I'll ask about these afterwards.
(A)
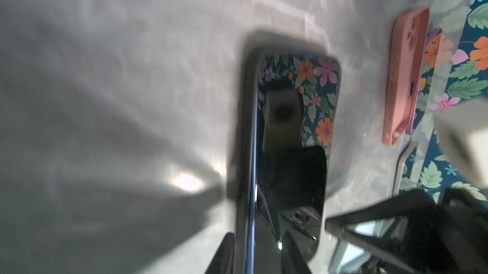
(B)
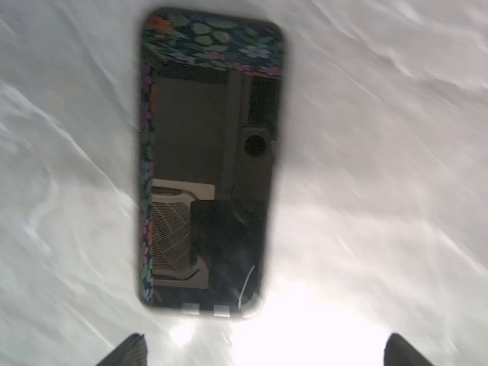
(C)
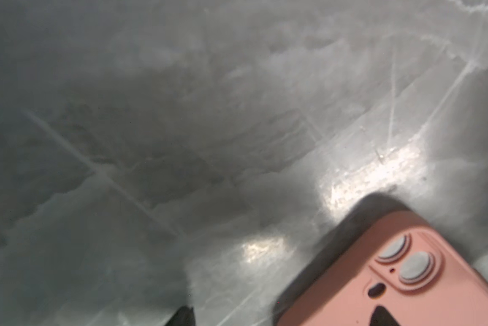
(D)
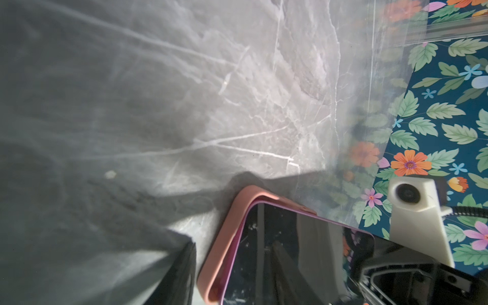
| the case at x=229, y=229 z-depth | 10 cm |
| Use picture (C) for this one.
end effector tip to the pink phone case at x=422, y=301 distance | 7 cm |
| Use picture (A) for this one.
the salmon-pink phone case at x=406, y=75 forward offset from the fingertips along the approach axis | 19 cm |
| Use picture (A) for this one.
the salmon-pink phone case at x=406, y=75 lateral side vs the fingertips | right |
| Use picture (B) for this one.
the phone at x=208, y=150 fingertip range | 10 cm |
